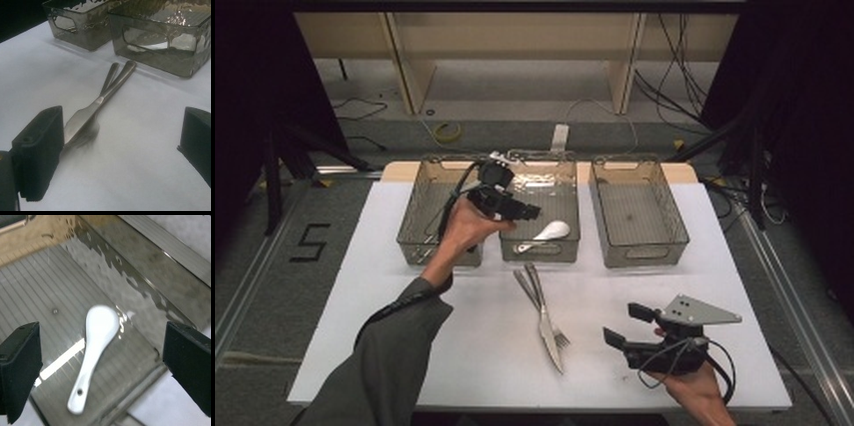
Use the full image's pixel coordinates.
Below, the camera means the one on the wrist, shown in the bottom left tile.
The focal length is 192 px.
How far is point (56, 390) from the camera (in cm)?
20.6
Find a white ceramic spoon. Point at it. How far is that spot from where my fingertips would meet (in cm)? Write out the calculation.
Where the fingertips would meet: at (104, 333), depth ≈ 11.4 cm
White ceramic spoon: at (95, 349), depth ≈ 22.1 cm
Forward = object depth - fingertip depth = 22.1 - 11.4 = 10.7 cm
Right of the fingertips ≈ -0.1 cm
Down from the fingertips ≈ 2.5 cm
Distance = √(forward² + right² + down²) = √(10.7² + (-0.1)² + 2.5²) = 11.0 cm
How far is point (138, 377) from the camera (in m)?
0.23
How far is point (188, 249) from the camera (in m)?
0.34
